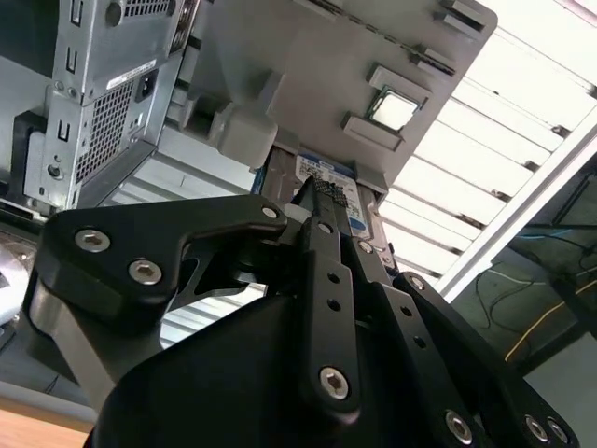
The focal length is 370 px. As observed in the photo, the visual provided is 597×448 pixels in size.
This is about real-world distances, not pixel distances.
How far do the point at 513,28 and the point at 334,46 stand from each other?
0.492ft

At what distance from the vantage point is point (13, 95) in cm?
19.5

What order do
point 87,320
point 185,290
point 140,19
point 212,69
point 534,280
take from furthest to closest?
point 534,280
point 212,69
point 140,19
point 185,290
point 87,320

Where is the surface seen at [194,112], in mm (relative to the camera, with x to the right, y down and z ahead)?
(-89, -96, 323)

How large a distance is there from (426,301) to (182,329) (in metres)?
0.46

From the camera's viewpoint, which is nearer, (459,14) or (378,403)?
(378,403)

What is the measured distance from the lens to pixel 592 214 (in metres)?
1.27

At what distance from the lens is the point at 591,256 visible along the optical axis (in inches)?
53.47

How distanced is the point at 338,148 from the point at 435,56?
0.11m

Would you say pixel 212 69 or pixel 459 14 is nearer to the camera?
pixel 459 14

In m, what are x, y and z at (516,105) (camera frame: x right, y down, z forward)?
(0.204, -0.108, 0.341)

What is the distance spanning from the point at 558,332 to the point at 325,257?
6.459ft

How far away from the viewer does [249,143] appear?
0.22 m

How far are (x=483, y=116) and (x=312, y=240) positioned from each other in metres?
0.31

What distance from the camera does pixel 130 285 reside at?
6.7 cm

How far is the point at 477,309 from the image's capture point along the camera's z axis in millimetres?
1566

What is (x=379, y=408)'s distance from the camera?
7.1 centimetres

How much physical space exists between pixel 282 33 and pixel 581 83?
0.889 ft

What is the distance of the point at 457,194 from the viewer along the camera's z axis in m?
0.39

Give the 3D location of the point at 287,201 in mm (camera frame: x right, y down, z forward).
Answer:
(-6, -15, 257)

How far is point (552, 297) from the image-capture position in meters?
1.51

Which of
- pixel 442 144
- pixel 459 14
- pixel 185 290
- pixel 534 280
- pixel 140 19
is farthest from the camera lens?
pixel 534 280

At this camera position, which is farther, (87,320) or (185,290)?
(185,290)
